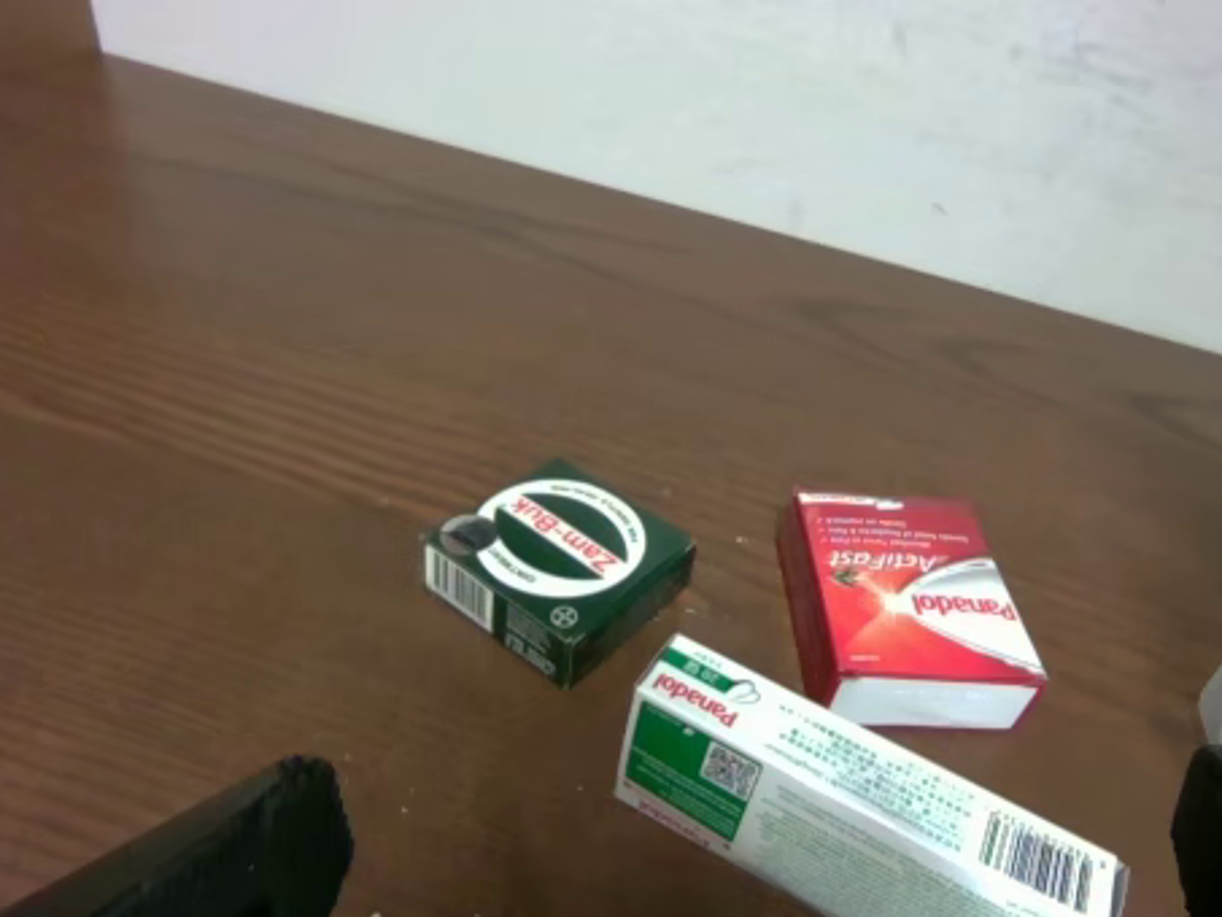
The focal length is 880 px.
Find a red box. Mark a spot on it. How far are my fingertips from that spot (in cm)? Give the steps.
Where the fingertips would meet: at (733, 797), depth ≈ 9.5 cm
Red box: at (910, 635), depth ≈ 28.1 cm
Forward = object depth − fingertip depth = 28.1 − 9.5 = 18.6 cm
Right of the fingertips ≈ 5.5 cm
Down from the fingertips ≈ 1.3 cm
Distance = √(forward² + right² + down²) = √(18.6² + 5.5² + 1.3²) = 19.4 cm
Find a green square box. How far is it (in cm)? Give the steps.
Location: (562, 565)
Edge pixels: (480, 505), (641, 623)
Size in pixels = √((641 − 480)² + (623 − 505)²) = 200 px
Real size ≈ 6.6 cm
Depth = focal length × real size / size in pixels = 880 × 6.6 / 200 = 29.0 cm
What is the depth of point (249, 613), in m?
0.27
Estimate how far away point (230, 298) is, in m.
0.41
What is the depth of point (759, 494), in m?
0.37
